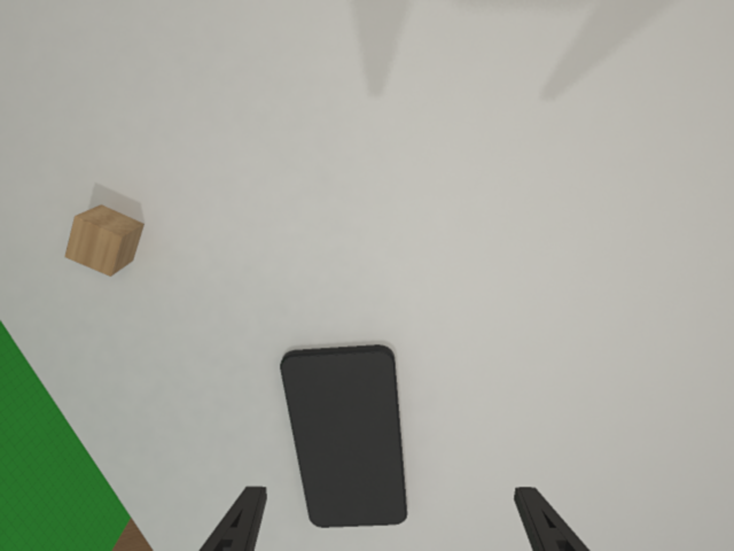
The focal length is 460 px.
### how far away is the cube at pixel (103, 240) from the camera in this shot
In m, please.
0.257 m

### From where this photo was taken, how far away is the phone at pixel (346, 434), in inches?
12.9 in

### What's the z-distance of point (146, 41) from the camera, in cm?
24.2 cm

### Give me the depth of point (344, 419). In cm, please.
32.2 cm

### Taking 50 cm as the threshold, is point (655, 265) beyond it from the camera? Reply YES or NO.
NO

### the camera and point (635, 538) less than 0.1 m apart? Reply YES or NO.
NO

